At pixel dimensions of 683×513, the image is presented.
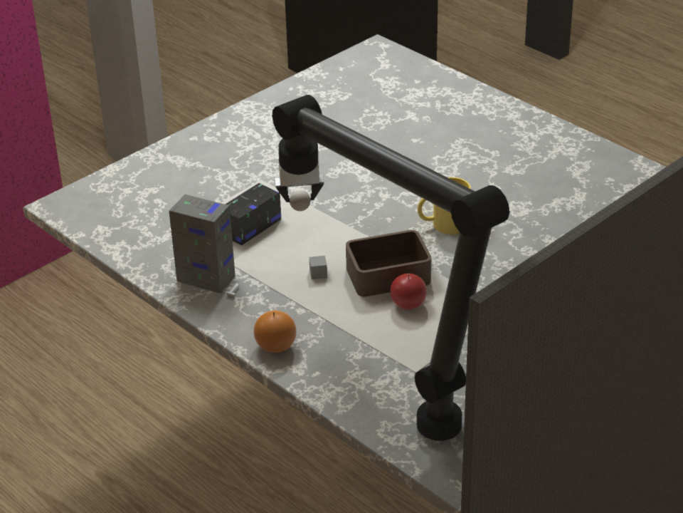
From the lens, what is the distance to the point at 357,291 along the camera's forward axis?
287.9cm

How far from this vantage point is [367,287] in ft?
9.395

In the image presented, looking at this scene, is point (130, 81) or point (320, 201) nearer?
point (320, 201)

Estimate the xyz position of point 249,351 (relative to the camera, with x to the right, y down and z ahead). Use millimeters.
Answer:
(-176, 181, 2751)

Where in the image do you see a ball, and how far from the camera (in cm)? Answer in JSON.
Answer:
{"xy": [299, 200], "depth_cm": 267.4}

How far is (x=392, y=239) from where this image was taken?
2947 mm

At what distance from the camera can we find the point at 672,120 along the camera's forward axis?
5.130 m

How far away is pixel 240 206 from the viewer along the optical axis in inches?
118.85

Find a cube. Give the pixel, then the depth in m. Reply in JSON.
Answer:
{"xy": [318, 267], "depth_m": 2.910}

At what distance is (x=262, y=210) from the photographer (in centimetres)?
303.4

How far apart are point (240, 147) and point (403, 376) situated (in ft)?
2.893

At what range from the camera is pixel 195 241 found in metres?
2.844

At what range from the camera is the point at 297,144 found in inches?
100.32

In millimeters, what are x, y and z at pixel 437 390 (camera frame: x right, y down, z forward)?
(164, 228, 2467)

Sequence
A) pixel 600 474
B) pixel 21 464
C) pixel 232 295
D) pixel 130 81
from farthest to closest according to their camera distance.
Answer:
pixel 130 81 → pixel 21 464 → pixel 232 295 → pixel 600 474

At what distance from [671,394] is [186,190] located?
3.768 feet

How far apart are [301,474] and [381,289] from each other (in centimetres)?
103.1

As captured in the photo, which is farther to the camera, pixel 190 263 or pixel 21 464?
pixel 21 464

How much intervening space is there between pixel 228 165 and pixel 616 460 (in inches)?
44.43
